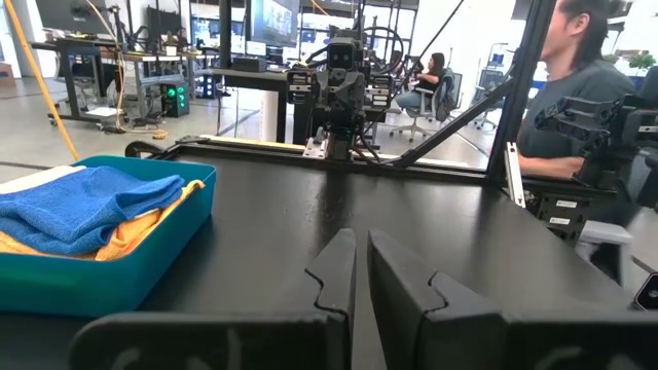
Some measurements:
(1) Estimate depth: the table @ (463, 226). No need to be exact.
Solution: 54 cm
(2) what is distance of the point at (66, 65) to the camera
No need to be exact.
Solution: 393 cm
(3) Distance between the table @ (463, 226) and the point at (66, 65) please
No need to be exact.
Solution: 502 cm
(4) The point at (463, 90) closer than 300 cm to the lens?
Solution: No
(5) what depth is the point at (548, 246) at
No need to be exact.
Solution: 51 cm
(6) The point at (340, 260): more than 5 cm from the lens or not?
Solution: Yes
